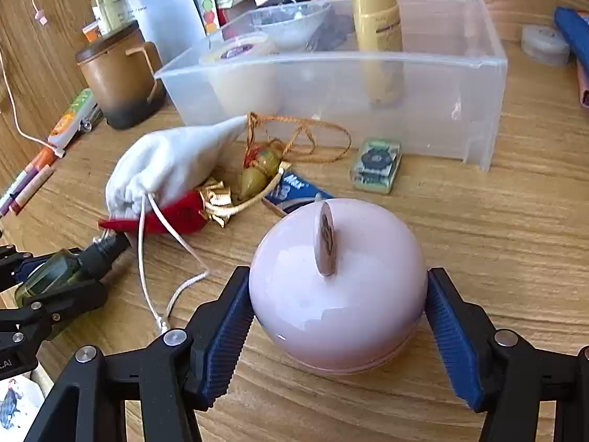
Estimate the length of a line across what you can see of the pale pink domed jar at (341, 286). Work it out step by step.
Physical span: about 5.5 cm
Endpoints: (249, 286), (426, 286)
Apparent span = 426 - 249 = 177 px
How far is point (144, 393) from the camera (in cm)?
5.1
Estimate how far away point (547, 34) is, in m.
0.285
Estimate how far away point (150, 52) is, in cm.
27.2
